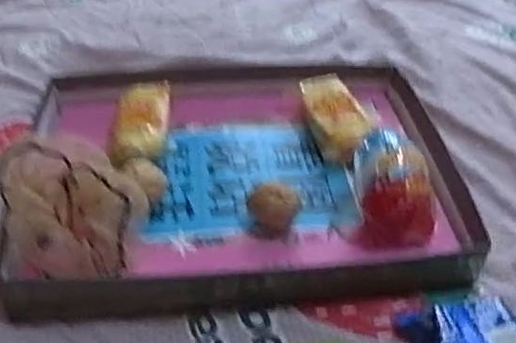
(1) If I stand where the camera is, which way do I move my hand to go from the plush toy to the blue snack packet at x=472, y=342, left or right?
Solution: right
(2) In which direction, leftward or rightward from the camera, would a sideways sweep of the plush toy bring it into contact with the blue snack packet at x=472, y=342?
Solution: rightward
